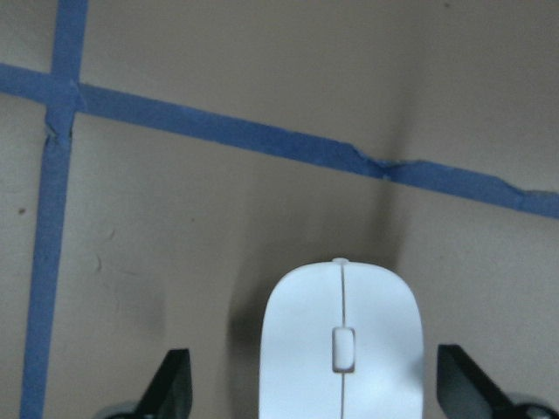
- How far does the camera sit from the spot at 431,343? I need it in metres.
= 0.16
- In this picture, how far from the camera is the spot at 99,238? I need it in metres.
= 0.15
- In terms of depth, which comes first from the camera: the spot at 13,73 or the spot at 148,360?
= spot at 13,73
